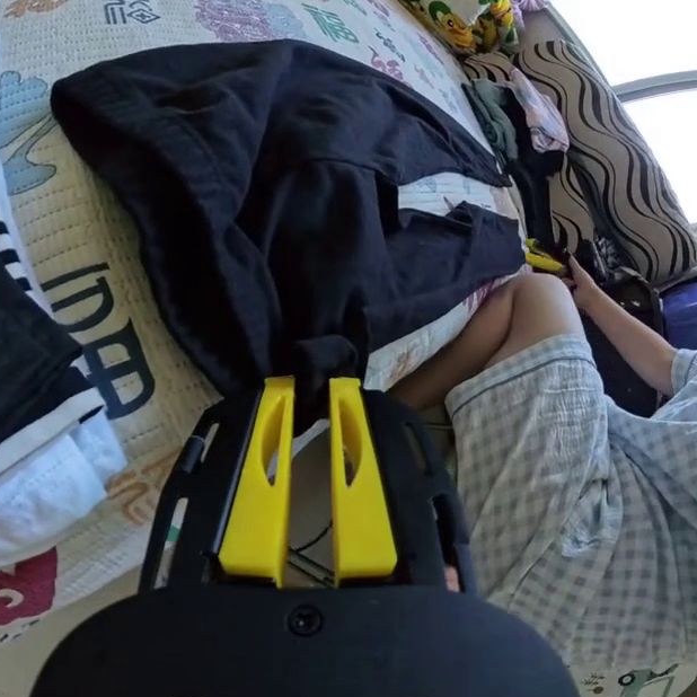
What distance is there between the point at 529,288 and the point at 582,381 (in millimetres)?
171

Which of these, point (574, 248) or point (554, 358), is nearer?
point (554, 358)

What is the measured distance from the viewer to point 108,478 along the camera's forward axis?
0.101 meters

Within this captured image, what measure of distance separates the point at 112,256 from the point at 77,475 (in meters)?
0.107

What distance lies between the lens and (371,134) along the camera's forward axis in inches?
10.71

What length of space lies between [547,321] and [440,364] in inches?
6.43

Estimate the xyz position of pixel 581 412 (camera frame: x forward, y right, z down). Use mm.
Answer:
(292, 257, 64)

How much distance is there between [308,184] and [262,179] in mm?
31

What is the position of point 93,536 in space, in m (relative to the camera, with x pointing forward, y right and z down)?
(0.106, -0.126, 0.092)

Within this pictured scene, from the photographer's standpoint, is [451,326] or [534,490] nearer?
[534,490]

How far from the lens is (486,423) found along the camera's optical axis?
352 millimetres

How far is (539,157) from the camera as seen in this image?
0.747m

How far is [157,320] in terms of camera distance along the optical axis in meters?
0.142

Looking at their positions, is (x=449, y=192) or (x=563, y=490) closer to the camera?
(x=563, y=490)

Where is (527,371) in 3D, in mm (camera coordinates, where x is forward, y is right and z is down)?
(343, 212, 24)

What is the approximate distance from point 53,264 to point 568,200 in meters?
1.238

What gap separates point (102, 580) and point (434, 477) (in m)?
0.196

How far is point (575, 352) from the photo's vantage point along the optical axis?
33.0 centimetres

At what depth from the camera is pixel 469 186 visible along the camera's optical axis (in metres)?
0.491

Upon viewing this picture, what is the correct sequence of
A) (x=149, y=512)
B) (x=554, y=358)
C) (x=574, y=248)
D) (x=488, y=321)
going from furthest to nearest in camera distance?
(x=574, y=248) > (x=488, y=321) > (x=554, y=358) > (x=149, y=512)

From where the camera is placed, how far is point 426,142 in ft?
1.232

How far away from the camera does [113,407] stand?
0.116 meters

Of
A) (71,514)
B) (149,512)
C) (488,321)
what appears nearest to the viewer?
(71,514)
